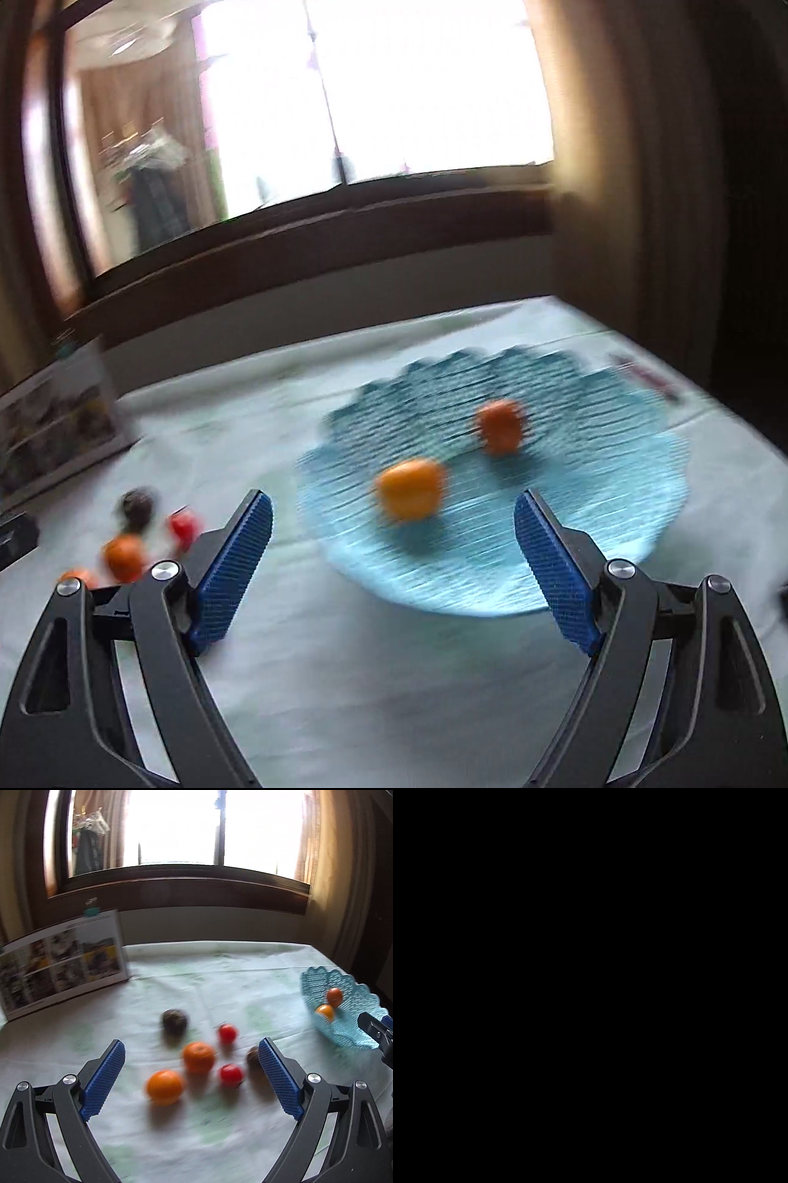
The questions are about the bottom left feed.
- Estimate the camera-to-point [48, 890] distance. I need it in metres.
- 0.488 m
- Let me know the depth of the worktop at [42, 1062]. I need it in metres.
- 0.182 m
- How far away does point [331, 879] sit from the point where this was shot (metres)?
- 0.614 m
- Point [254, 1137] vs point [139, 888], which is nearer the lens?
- Point [254, 1137]
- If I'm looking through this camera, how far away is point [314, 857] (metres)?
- 0.614 m
